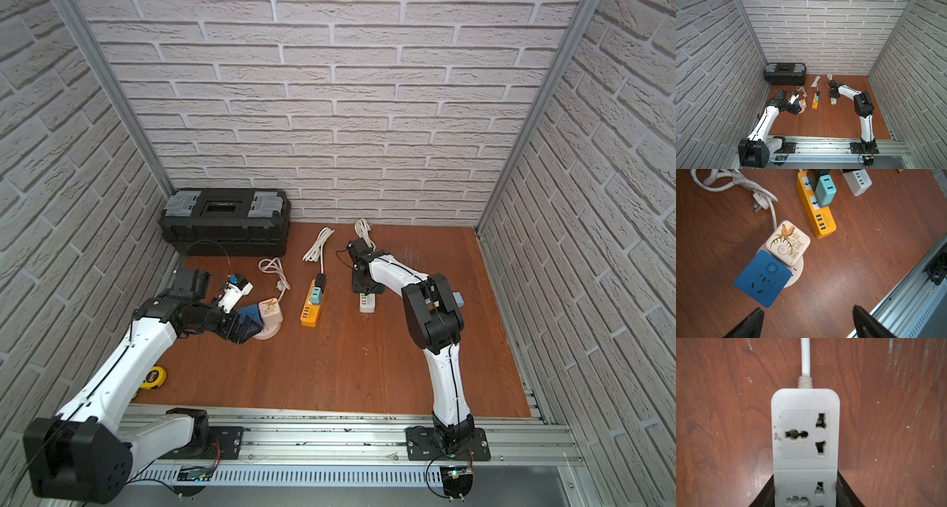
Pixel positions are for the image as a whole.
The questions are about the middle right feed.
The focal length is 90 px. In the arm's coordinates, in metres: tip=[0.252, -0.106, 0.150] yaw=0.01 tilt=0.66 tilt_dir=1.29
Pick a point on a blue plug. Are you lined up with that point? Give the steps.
Blue plug: at (762, 279)
Where the gripper would land if lowered vertically: (797, 286)
Offset right in the picture ≈ -0.059 m
Offset up in the picture ≈ 0.024 m
Picture right, in the arm's axes = (cos(yaw), sin(yaw)) = (cos(0.01), sin(0.01)) = (1.000, 0.010)
Picture up, in the arm's axes = (-sin(yaw), cos(yaw)) = (-0.010, 1.000)
Move = offset right * picture right + offset up * picture up = -0.059 * (1.000, 0.010) + 0.024 * (-0.010, 1.000) = (-0.059, 0.023) m
Target = tip + move = (0.252, -0.106) + (-0.059, 0.023) = (0.193, -0.083) m
Length of the move = sqrt((-0.059)^2 + 0.023^2) = 0.063 m
Lined up (within 0.02 m)? 0.063 >= 0.02, so no
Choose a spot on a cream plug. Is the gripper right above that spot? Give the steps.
Cream plug: at (788, 242)
Where the gripper would land if lowered vertically: (797, 286)
Offset right in the picture ≈ -0.024 m
Offset up in the picture ≈ 0.076 m
Picture right, in the arm's axes = (cos(yaw), sin(yaw)) = (cos(0.01), sin(0.01)) = (1.000, 0.010)
Picture up, in the arm's axes = (-sin(yaw), cos(yaw)) = (-0.010, 1.000)
Move = offset right * picture right + offset up * picture up = -0.024 * (1.000, 0.010) + 0.076 * (-0.010, 1.000) = (-0.025, 0.076) m
Target = tip + move = (0.252, -0.106) + (-0.025, 0.076) = (0.227, -0.030) m
Length of the move = sqrt((-0.025)^2 + 0.076^2) = 0.080 m
Lined up (within 0.02 m)? 0.080 >= 0.02, so no
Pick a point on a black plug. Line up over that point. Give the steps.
Black plug: at (814, 178)
Where the gripper would land if lowered vertically: (797, 286)
Offset right in the picture ≈ 0.027 m
Offset up in the picture ≈ 0.230 m
Picture right, in the arm's axes = (cos(yaw), sin(yaw)) = (cos(0.01), sin(0.01)) = (1.000, 0.010)
Picture up, in the arm's axes = (-sin(yaw), cos(yaw)) = (-0.010, 1.000)
Move = offset right * picture right + offset up * picture up = 0.027 * (1.000, 0.010) + 0.230 * (-0.010, 1.000) = (0.025, 0.230) m
Target = tip + move = (0.252, -0.106) + (0.025, 0.230) = (0.277, 0.124) m
Length of the move = sqrt(0.025^2 + 0.230^2) = 0.231 m
Already lined up (within 0.02 m)? 0.231 >= 0.02, so no
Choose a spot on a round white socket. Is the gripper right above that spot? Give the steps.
Round white socket: at (797, 271)
Where the gripper would land if lowered vertically: (797, 286)
Offset right in the picture ≈ -0.004 m
Offset up in the picture ≈ 0.034 m
Picture right, in the arm's axes = (cos(yaw), sin(yaw)) = (cos(0.01), sin(0.01)) = (1.000, 0.010)
Picture up, in the arm's axes = (-sin(yaw), cos(yaw)) = (-0.010, 1.000)
Move = offset right * picture right + offset up * picture up = -0.004 * (1.000, 0.010) + 0.034 * (-0.010, 1.000) = (-0.004, 0.034) m
Target = tip + move = (0.252, -0.106) + (-0.004, 0.034) = (0.248, -0.072) m
Length of the move = sqrt((-0.004)^2 + 0.034^2) = 0.034 m
Lined up (within 0.02 m)? 0.034 >= 0.02, so no
